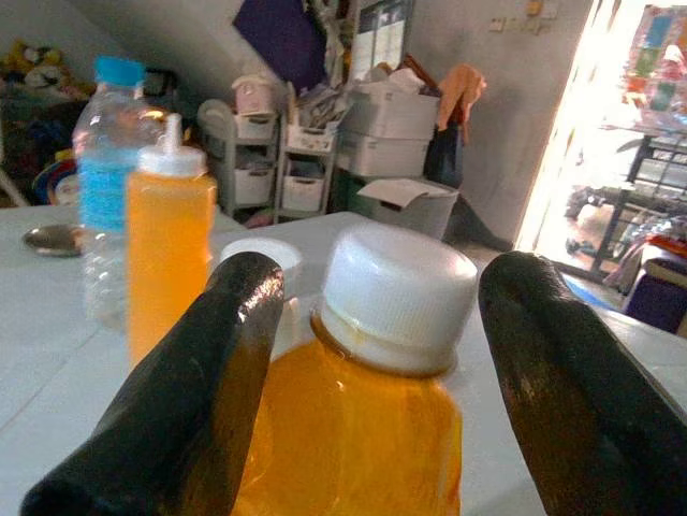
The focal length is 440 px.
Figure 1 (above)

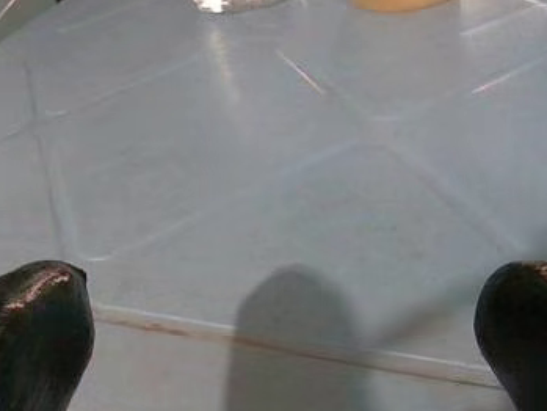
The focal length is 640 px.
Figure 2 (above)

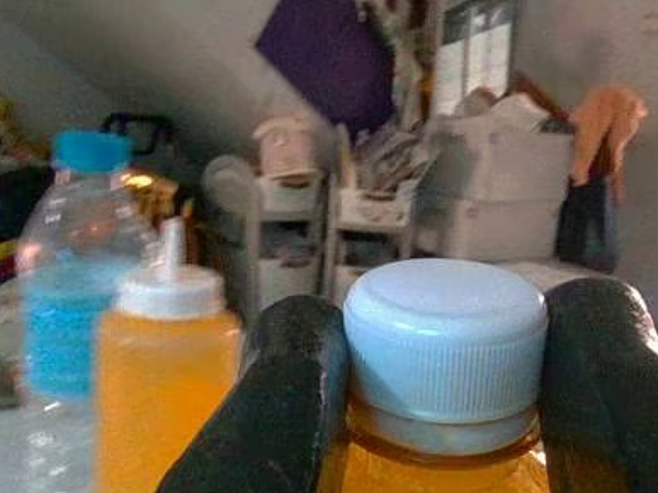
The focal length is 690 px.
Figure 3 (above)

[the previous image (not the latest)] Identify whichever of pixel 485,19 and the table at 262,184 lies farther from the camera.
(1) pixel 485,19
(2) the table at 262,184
(1)

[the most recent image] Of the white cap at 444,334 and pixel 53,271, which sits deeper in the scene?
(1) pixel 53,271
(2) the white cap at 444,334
(1)

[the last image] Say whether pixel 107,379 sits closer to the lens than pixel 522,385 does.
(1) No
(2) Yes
(1)

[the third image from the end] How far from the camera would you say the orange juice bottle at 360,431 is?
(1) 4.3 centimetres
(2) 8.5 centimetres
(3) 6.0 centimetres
(2)

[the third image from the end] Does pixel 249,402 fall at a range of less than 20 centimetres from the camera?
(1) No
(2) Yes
(2)

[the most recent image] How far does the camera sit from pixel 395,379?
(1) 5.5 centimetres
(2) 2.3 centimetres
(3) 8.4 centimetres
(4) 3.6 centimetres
(3)

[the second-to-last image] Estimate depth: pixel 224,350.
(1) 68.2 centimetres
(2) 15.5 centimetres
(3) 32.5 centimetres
(2)

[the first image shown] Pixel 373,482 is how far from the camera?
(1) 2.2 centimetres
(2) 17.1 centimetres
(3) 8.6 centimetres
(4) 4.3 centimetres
(3)

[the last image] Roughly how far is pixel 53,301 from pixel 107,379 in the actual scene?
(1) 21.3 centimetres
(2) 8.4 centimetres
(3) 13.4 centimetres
(2)

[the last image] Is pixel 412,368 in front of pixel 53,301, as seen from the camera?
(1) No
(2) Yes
(2)

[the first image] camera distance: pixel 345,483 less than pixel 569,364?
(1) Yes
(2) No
(2)

